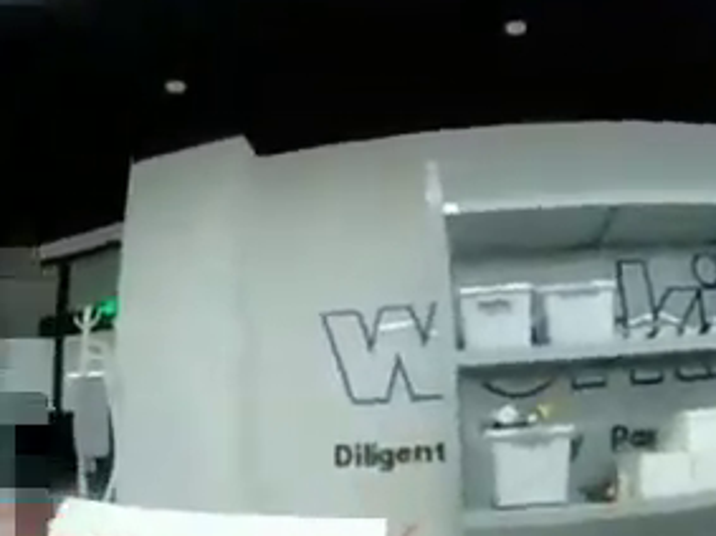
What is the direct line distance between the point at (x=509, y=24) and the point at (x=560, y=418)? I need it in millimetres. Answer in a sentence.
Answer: Taking depth into account, the point at (x=509, y=24) and the point at (x=560, y=418) are 1724 mm apart.
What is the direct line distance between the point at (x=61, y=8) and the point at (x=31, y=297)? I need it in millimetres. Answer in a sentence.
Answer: Taking depth into account, the point at (x=61, y=8) and the point at (x=31, y=297) are 2563 mm apart.
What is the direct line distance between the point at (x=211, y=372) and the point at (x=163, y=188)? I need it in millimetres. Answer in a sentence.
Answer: Taking depth into account, the point at (x=211, y=372) and the point at (x=163, y=188) are 1072 mm apart.
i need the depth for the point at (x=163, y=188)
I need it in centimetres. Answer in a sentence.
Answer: In this image, the depth of the point at (x=163, y=188) is roughly 275.4 cm.
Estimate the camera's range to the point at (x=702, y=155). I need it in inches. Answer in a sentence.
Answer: The distance from the camera to the point at (x=702, y=155) is 96.3 in.
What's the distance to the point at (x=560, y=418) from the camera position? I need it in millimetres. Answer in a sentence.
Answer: The range from the camera to the point at (x=560, y=418) is 2180 mm.
